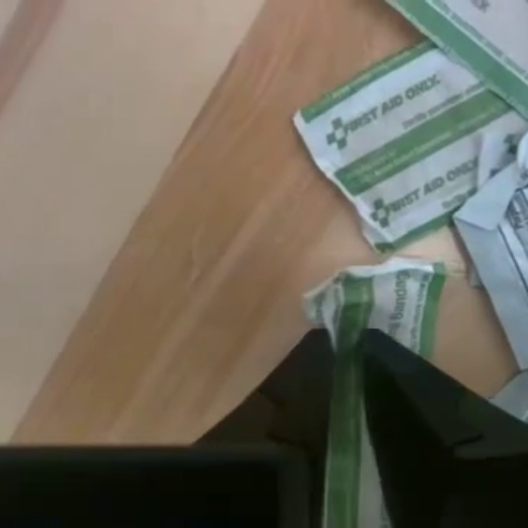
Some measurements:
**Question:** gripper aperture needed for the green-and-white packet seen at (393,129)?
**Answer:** About 3.0 centimeters.

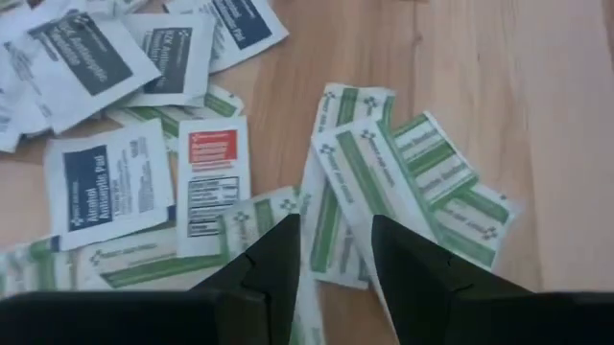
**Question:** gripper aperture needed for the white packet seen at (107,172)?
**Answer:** About 5.3 centimeters.

